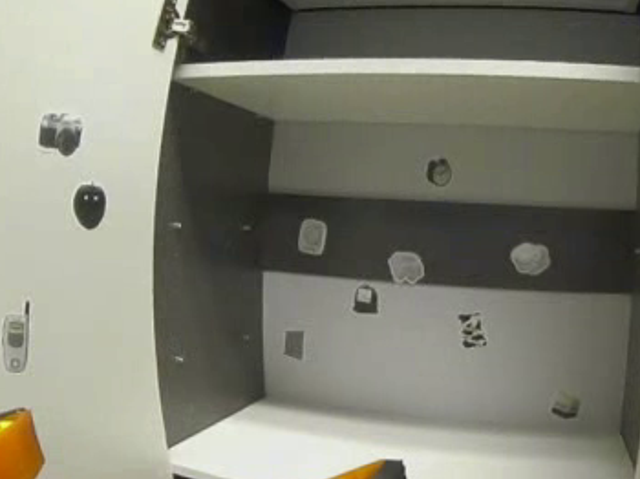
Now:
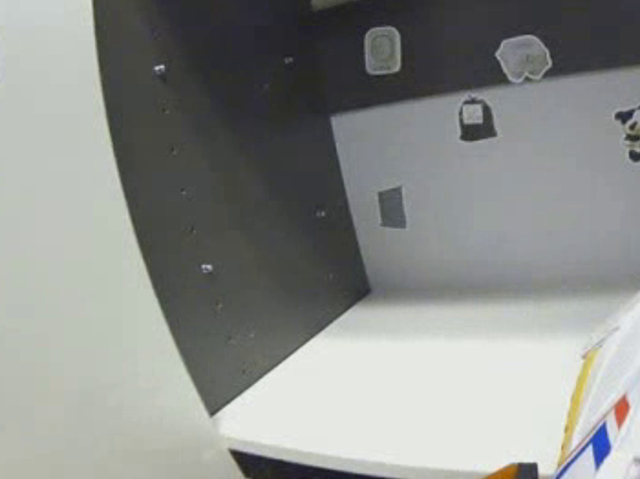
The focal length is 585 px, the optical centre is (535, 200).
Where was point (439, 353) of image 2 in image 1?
[313, 445]
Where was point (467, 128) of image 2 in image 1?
[358, 304]
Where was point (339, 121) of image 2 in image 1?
[269, 276]
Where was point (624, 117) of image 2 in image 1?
[464, 318]
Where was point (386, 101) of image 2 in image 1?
[306, 271]
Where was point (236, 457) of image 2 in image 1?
out of view
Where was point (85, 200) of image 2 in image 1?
[132, 306]
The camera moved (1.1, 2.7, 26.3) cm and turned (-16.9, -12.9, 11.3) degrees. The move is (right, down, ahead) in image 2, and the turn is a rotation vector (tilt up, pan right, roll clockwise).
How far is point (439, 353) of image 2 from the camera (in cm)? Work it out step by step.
In image 1: (313, 445)
Lens distortion: too large to triangulate
Depth by eye: about 41.8 cm
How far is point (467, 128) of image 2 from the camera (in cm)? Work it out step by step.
In image 1: (358, 304)
Lens distortion: too large to triangulate
Depth by eye: about 53.1 cm
